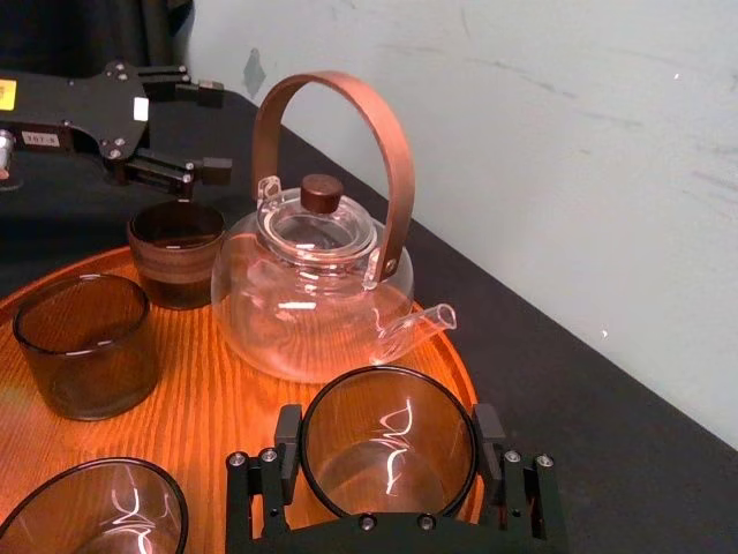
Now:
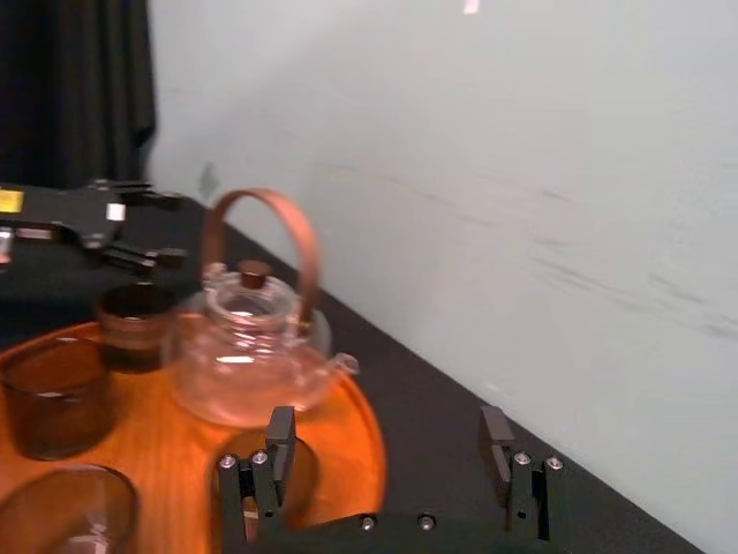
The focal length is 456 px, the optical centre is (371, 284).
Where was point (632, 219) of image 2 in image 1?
out of view
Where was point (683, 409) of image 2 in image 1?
out of view
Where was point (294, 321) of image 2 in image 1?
[375, 257]
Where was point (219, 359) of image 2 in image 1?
[278, 304]
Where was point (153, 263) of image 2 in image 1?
[193, 178]
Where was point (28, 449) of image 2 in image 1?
[64, 407]
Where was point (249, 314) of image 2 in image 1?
[315, 246]
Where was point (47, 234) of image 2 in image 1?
[57, 140]
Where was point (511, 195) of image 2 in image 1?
[672, 82]
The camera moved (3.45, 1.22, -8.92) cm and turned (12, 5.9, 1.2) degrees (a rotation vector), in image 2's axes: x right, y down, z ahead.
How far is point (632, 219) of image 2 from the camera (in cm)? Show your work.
In image 1: out of view, so can't triangulate
Estimated depth ≈ 36.9 cm
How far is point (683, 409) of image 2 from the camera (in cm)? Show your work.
In image 1: out of view, so can't triangulate
Estimated depth ≈ 36.7 cm
